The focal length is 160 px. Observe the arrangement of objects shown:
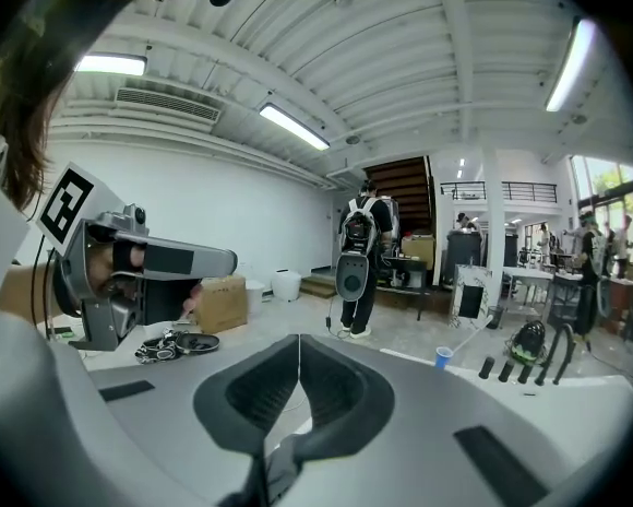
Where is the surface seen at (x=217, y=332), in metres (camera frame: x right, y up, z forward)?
(-1.162, -0.951, 1.644)

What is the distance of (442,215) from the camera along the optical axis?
247.1 cm

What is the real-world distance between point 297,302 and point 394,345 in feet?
5.773

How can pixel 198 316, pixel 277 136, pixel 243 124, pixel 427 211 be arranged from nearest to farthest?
1. pixel 198 316
2. pixel 243 124
3. pixel 277 136
4. pixel 427 211

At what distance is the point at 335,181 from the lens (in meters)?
3.907

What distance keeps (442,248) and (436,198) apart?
89.1cm

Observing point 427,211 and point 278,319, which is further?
point 427,211

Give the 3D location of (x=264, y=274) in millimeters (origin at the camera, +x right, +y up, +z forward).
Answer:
(-983, -408, 3006)

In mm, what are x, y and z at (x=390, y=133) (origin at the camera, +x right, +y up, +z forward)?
(1256, 1974, 2284)

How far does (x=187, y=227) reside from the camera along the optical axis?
75.59 inches

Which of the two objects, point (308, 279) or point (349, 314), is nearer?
point (349, 314)

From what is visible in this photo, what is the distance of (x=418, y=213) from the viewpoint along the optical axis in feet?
12.298

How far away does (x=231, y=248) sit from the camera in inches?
97.98

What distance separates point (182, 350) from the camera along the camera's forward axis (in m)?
1.076

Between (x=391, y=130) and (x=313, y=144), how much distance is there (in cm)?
130.6

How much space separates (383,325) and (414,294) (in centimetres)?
69.5

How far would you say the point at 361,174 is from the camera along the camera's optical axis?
347.7 cm

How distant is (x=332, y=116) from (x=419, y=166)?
2.104m

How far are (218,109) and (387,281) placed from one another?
3534 millimetres

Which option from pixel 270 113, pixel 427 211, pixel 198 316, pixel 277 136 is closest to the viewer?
pixel 270 113

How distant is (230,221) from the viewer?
96.63 inches

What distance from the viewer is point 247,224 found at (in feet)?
8.828
